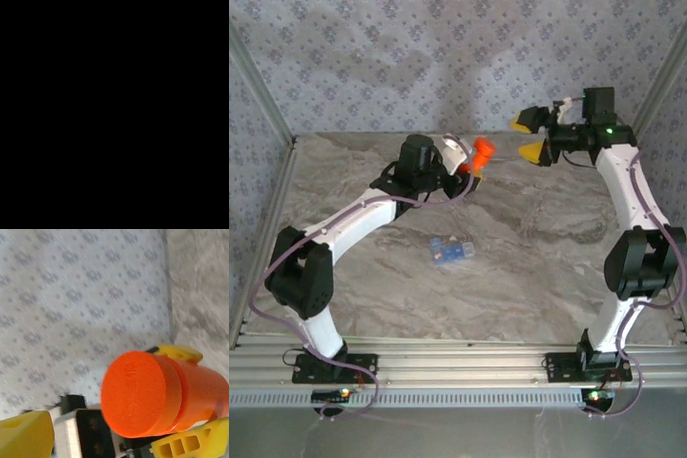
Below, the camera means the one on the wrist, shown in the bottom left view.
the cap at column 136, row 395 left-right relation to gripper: left
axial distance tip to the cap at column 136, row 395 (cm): 4.9
